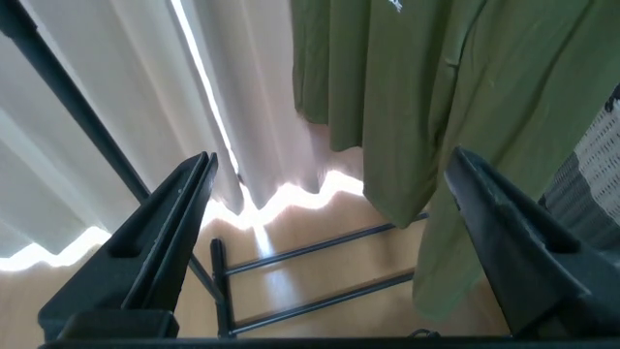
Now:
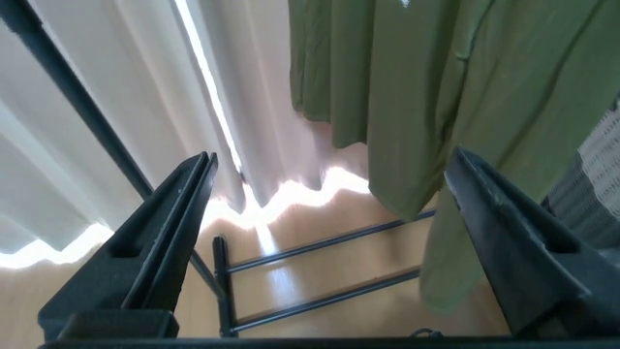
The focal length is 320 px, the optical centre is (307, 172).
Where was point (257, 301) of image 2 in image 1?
[255, 304]
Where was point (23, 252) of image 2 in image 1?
[20, 255]
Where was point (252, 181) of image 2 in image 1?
[249, 183]
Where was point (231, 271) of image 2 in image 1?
[229, 274]
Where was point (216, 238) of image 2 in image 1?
[214, 241]
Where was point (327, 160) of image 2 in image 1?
[326, 163]
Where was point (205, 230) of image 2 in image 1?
[203, 231]
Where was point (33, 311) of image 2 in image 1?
[32, 312]
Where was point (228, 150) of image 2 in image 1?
[226, 152]
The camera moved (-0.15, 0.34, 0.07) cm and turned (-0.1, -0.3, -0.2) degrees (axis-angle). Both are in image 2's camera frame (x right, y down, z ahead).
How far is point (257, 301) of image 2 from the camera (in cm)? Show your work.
Match in image 1: (255, 304)
Lens distortion: small
With the camera's turn undone = (255, 304) rotated by (0.1, 0.3, 0.2) degrees = (256, 303)
Parallax in y = 303 - 301 = 2 px, too small to triangulate
Depth by eye ≈ 82.9 cm
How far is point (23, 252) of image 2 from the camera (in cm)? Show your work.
Match in image 1: (20, 255)
Lens distortion: small
With the camera's turn undone = (20, 255) rotated by (0.1, 0.3, 0.2) degrees = (23, 253)
Parallax in y = 253 - 252 = 1 px, too small to triangulate
Depth by eye ≈ 95.2 cm
